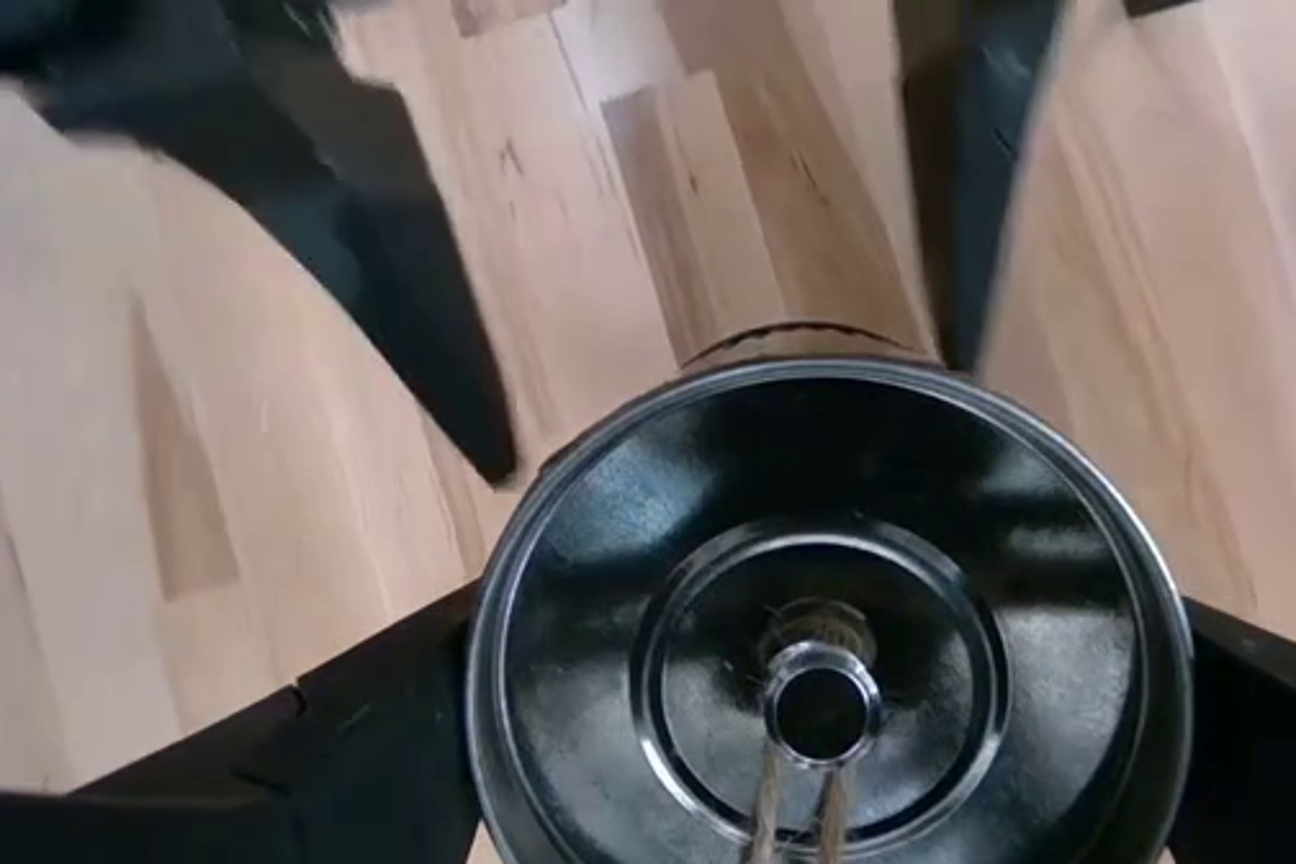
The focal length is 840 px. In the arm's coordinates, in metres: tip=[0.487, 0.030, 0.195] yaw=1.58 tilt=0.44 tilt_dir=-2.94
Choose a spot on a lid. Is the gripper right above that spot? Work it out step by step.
Lid: pixel (834, 487)
Where the gripper would land: (817, 606)
Error right in the picture ≈ 0.002 m
Error up in the picture ≈ 0.014 m
Picture right, in the arm's axes = (cos(yaw), sin(yaw)) = (cos(1.58), sin(1.58)) = (-0.009, 1.000)
Picture up, in the arm's axes = (-sin(yaw), cos(yaw)) = (-1.000, -0.009)
Move = error right × picture right + error up × picture up = 0.002 × (-0.009, 1.000) + 0.014 × (-1.000, -0.009) = (-0.014, 0.002) m
Target = tip + move = (0.487, 0.030) + (-0.014, 0.002) = (0.473, 0.032) m
Length of the move = √((-0.014)² + 0.002²) = 0.014 m
Lined up (within 0.02 m)? 0.014 < 0.02, so yes
